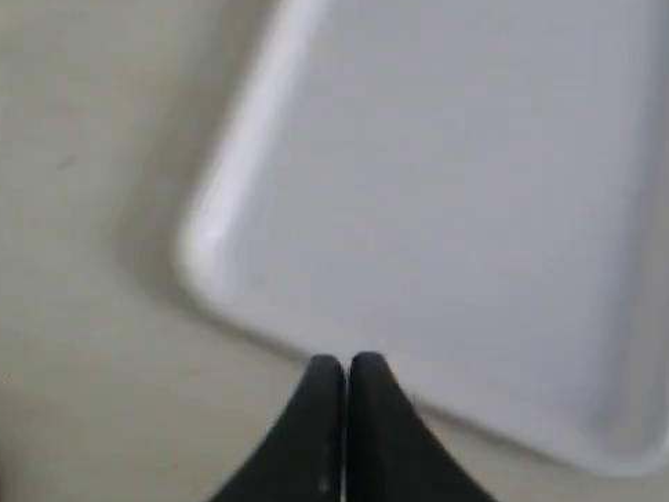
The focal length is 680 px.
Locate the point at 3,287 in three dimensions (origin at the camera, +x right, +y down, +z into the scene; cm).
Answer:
(-12.5, 1.4, 26.3)

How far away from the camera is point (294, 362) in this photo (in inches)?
10.32

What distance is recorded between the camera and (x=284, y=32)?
29.9 centimetres

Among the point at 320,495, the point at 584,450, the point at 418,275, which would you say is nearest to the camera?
the point at 320,495

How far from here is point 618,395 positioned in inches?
10.42

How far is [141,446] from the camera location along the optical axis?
250 millimetres

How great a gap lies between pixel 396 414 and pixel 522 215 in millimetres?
207

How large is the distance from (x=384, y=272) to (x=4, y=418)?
148mm

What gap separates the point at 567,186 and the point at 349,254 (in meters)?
0.100

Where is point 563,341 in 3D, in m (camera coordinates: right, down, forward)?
(0.091, 0.036, 0.270)

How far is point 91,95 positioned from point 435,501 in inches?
10.24

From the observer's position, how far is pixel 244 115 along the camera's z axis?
28.6 centimetres

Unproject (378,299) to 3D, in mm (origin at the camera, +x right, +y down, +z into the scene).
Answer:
(18, 20, 271)

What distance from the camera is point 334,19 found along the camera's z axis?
12.21 inches

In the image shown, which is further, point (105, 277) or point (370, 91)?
point (370, 91)

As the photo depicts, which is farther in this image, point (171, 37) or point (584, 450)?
point (171, 37)

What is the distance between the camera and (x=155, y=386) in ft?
0.841

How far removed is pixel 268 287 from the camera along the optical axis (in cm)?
26.9

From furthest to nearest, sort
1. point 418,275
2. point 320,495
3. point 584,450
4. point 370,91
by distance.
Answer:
point 370,91 → point 418,275 → point 584,450 → point 320,495

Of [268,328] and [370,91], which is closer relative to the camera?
[268,328]

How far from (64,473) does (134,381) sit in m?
0.038

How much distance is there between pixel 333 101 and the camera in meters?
0.297

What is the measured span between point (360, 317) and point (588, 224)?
106 millimetres
